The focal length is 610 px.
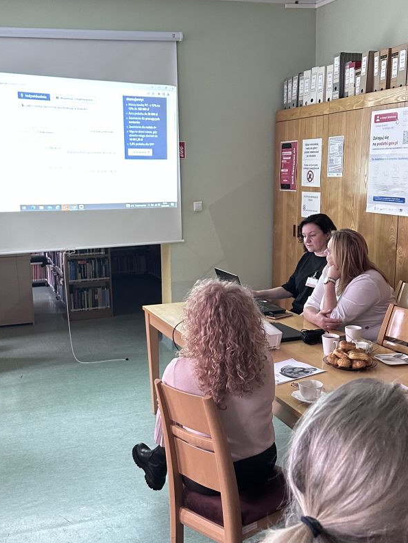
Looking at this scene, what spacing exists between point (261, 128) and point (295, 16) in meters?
1.00

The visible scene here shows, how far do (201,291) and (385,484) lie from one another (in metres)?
1.24

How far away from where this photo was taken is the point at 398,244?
4.10m

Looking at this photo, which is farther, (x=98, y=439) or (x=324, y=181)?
(x=324, y=181)

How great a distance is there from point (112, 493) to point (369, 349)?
1.42 metres

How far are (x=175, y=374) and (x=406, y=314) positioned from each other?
59.0 inches

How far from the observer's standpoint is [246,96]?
5456 mm

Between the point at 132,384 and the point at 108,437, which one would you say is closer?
the point at 108,437

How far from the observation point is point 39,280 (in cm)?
815

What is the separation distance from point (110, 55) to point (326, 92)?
5.74 ft

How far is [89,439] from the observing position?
11.5ft

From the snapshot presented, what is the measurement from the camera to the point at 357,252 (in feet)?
11.3

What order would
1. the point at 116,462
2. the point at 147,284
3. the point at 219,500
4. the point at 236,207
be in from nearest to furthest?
the point at 219,500 < the point at 116,462 < the point at 236,207 < the point at 147,284

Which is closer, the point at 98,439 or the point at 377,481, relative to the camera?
the point at 377,481

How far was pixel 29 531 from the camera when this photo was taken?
2641 mm

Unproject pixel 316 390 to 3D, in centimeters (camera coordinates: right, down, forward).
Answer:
(41, 44, 223)

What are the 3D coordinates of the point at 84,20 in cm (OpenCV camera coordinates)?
(-96, -200, 487)

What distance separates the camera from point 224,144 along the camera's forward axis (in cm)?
544

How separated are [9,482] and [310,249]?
7.85 feet

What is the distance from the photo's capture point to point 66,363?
4.90 meters

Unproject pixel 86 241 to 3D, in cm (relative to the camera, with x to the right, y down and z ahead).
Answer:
(-100, -25, 509)

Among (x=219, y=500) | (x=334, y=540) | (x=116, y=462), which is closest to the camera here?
(x=334, y=540)

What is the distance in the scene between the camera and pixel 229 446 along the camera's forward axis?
2033 mm
